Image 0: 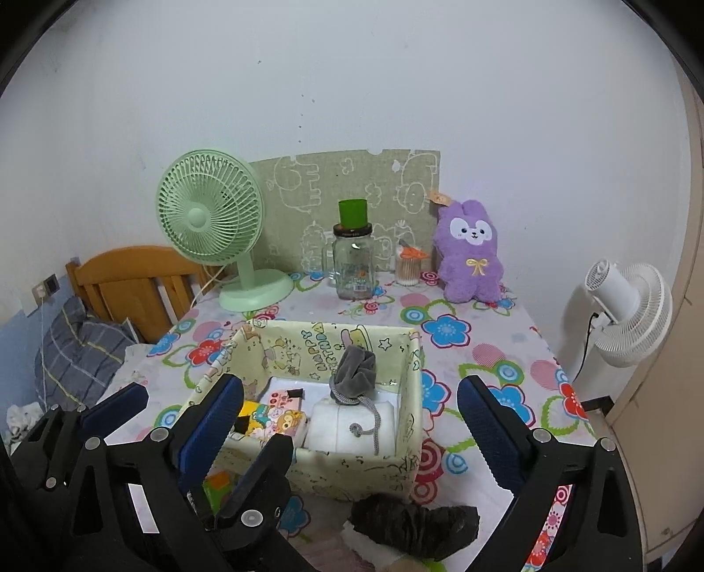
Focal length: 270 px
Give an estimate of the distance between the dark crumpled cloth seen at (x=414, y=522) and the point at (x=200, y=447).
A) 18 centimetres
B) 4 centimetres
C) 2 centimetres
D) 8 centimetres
A) 18 centimetres
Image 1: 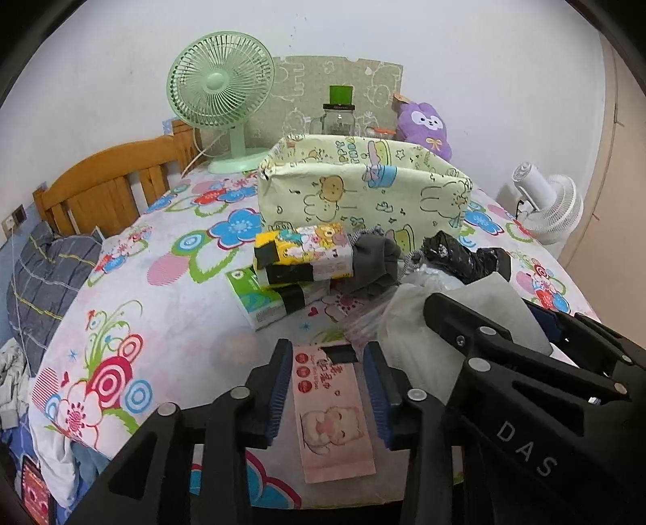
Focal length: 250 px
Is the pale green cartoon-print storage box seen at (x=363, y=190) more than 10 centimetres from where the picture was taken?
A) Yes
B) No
A) Yes
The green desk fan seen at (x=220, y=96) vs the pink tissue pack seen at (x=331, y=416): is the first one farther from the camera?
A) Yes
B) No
A) Yes
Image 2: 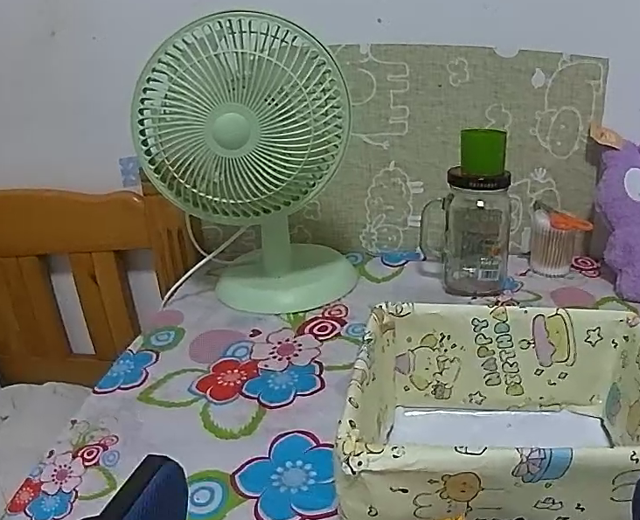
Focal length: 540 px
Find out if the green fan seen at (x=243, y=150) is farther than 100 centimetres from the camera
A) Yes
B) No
B) No
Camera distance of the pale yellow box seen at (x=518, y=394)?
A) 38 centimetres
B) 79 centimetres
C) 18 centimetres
A) 38 centimetres
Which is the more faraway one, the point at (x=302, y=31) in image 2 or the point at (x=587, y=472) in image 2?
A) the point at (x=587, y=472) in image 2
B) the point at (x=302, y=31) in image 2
B) the point at (x=302, y=31) in image 2
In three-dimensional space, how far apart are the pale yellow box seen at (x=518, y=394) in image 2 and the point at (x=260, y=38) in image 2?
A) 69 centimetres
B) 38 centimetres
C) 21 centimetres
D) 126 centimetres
B) 38 centimetres
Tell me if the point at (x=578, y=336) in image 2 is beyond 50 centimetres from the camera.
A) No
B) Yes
A) No
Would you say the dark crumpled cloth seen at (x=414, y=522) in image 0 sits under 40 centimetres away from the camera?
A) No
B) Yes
B) Yes
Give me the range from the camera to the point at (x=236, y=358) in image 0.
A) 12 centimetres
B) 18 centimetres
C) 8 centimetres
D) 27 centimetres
D) 27 centimetres
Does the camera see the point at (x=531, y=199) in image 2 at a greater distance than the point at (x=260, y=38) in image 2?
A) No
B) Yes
B) Yes
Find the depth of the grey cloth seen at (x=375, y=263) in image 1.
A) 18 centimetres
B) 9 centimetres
A) 18 centimetres
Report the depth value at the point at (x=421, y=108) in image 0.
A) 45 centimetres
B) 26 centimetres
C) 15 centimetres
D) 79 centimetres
A) 45 centimetres
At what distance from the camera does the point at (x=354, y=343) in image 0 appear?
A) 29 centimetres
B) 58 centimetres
A) 29 centimetres
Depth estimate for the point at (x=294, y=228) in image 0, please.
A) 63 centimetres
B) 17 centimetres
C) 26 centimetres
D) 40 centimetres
A) 63 centimetres
